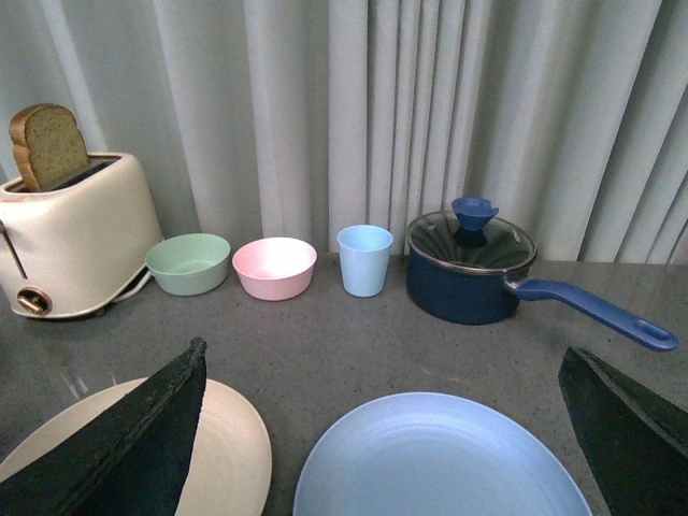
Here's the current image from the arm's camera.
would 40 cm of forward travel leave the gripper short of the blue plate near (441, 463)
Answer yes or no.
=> no
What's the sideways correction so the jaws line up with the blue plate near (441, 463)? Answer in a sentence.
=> The left-right offset of the blue plate near (441, 463) with respect to the end effector is 0.077 m to the right.
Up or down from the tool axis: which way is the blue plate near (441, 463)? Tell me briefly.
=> You'd move down.
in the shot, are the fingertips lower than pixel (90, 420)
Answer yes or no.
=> No.
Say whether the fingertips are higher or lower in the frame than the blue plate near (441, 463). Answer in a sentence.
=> In the frame, the fingertips appear higher than the blue plate near (441, 463).
